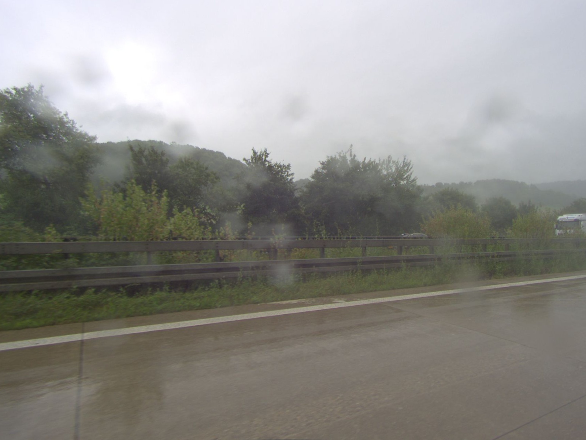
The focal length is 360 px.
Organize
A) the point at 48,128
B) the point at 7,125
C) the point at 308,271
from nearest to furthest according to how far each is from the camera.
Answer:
the point at 308,271 → the point at 7,125 → the point at 48,128

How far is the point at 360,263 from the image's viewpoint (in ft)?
29.0

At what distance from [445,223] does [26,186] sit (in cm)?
3201

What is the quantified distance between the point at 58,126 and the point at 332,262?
28290 millimetres

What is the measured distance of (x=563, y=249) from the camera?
1390 cm

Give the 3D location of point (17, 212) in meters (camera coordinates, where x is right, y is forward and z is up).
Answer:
(-18.77, 24.24, 0.51)

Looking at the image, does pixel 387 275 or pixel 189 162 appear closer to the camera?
pixel 387 275

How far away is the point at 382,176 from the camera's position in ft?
130

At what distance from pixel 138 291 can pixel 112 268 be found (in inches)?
25.3

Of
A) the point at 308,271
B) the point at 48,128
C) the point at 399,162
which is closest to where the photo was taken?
the point at 308,271

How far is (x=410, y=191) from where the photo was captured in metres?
45.2

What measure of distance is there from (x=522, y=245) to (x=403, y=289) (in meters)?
6.98

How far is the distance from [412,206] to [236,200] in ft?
72.6

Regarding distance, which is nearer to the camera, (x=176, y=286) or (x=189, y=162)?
(x=176, y=286)

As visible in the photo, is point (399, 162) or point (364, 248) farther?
point (399, 162)

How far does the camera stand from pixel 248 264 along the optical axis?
7273mm

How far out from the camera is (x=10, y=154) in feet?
85.8

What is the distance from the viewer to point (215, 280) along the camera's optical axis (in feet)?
23.2

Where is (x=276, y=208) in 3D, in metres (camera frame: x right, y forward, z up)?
(-1.68, 36.24, 1.09)

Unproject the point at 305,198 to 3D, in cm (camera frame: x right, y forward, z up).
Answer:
(139, 4067, 235)

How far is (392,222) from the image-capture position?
43.7 metres

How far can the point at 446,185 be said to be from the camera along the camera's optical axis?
5052 cm

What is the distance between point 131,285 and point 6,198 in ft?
105
